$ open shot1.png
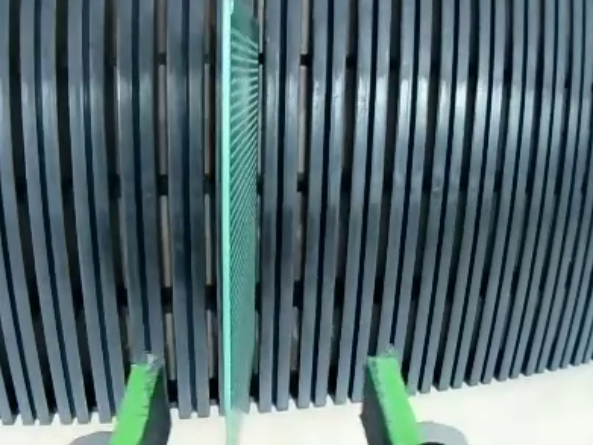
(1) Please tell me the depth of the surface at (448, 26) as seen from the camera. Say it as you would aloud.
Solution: nineteen centimetres
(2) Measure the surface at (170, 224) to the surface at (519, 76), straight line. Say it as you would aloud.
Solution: fourteen centimetres
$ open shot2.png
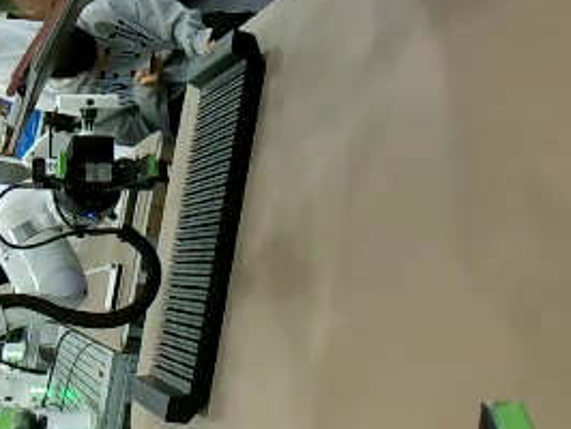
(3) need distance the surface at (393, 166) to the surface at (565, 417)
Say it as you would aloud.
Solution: twenty-eight centimetres
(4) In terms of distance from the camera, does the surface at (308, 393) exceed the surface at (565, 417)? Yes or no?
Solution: yes
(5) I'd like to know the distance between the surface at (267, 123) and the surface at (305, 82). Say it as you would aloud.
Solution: ten centimetres
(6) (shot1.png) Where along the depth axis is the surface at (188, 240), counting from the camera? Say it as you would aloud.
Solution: nineteen centimetres
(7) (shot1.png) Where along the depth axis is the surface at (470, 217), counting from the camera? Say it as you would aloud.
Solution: twenty-one centimetres
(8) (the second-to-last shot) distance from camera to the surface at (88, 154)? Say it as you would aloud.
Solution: seventeen centimetres
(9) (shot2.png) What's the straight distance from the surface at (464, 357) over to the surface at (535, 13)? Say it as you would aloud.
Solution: twenty-three centimetres
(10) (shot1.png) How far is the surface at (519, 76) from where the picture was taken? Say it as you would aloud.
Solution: twenty centimetres
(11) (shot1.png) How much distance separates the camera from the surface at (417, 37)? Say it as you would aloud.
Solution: nineteen centimetres
